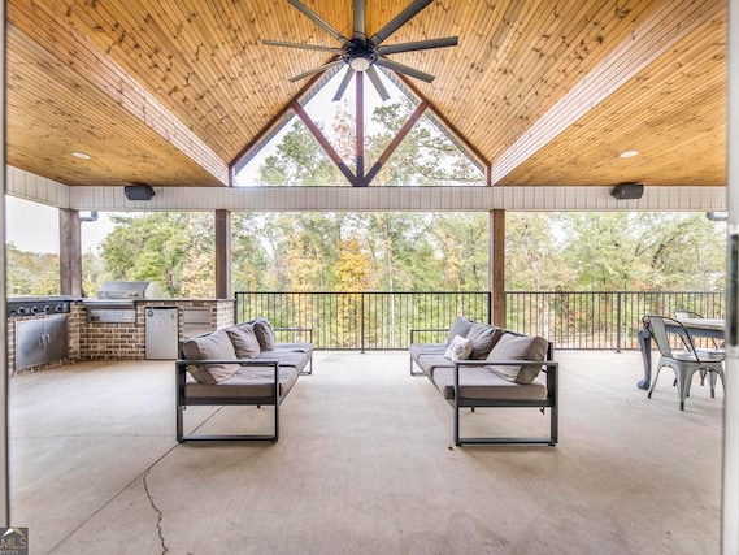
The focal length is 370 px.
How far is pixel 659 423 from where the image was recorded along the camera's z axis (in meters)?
2.99

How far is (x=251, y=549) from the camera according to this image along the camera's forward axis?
1.55 m

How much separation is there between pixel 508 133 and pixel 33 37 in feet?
15.5

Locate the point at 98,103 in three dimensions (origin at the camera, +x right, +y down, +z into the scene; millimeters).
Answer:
(-2306, -1479, 3053)

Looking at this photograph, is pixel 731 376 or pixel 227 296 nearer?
pixel 731 376

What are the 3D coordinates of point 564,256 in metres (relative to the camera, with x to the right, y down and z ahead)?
(5.29, -0.57, 10.07)

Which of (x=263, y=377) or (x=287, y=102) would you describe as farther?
(x=287, y=102)

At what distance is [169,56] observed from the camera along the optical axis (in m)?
3.38

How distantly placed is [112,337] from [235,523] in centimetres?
473

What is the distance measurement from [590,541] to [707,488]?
0.98m

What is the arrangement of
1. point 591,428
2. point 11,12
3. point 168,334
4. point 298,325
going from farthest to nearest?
point 298,325, point 168,334, point 591,428, point 11,12

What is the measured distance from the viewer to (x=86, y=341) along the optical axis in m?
5.24

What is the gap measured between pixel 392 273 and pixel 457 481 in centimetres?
774

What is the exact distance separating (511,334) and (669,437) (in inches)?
49.8

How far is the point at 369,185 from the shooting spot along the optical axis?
5692 millimetres

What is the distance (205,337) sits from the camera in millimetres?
2845

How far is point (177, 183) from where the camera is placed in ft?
18.0

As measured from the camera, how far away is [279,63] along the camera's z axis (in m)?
4.65

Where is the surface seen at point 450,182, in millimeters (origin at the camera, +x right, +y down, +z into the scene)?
(1300, -1538, 5962)

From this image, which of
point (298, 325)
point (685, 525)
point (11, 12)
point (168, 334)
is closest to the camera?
point (685, 525)

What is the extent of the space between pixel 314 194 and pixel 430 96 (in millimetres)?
2247

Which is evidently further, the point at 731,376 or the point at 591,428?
the point at 591,428

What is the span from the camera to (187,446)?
2.49m
